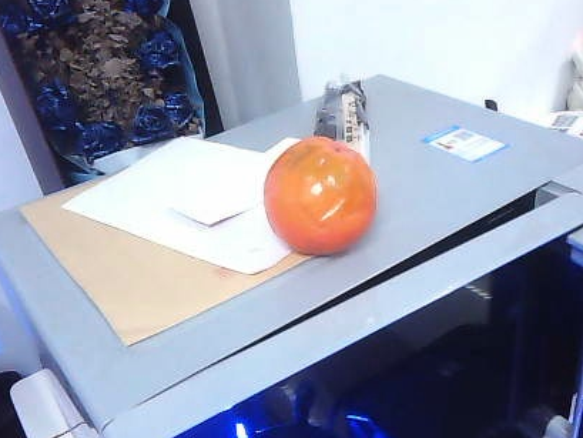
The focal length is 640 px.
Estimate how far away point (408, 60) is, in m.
0.916
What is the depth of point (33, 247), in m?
0.492
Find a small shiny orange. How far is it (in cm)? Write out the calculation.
Pixel: (321, 184)
Edges: (280, 236), (361, 155)
Span in the image = sqrt((361 - 280)**2 + (236 - 155)**2) = 115 px
True span ~ 7.5 cm
Distance from the camera = focal length * true span / span in the image = 640 * 7.5 / 115 = 41.7 cm
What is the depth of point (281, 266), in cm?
44.0
